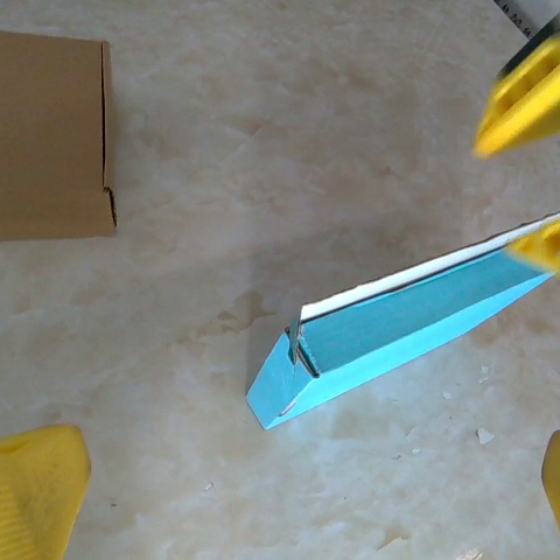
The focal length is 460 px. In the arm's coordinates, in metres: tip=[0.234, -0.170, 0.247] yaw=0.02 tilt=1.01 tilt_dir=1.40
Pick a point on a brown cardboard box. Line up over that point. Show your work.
Brown cardboard box: at (30, 160)
Going straight down, the gripper lands at: (205, 514)
Offset right in the picture ≈ -0.149 m
Offset up in the picture ≈ 0.208 m
Picture right, in the arm's axes = (cos(yaw), sin(yaw)) = (cos(0.02), sin(0.02)) = (1.000, 0.020)
Picture up, in the arm's axes = (-sin(yaw), cos(yaw)) = (-0.020, 1.000)
Move = offset right · picture right + offset up · picture up = -0.149 · (1.000, 0.020) + 0.208 · (-0.020, 1.000) = (-0.153, 0.205) m
New position = tip + move = (0.234, -0.170) + (-0.153, 0.205) = (0.081, 0.035) m
Distance to move = √((-0.153)² + 0.205²) = 0.256 m
Lined up before the move (within 0.02 m)? 0.256 ≥ 0.02, so no
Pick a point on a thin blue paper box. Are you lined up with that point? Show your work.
Thin blue paper box: at (347, 338)
Going straight down, the gripper lands at: (205, 514)
Offset right in the picture ≈ 0.047 m
Offset up in the picture ≈ 0.072 m
Picture right, in the arm's axes = (cos(yaw), sin(yaw)) = (cos(0.02), sin(0.02)) = (1.000, 0.020)
Picture up, in the arm's axes = (-sin(yaw), cos(yaw)) = (-0.020, 1.000)
Move = offset right · picture right + offset up · picture up = 0.047 · (1.000, 0.020) + 0.072 · (-0.020, 1.000) = (0.046, 0.073) m
New position = tip + move = (0.234, -0.170) + (0.046, 0.073) = (0.280, -0.097) m
Distance to move = √(0.046² + 0.073²) = 0.086 m
Lined up (within 0.02 m)? 0.086 ≥ 0.02, so no
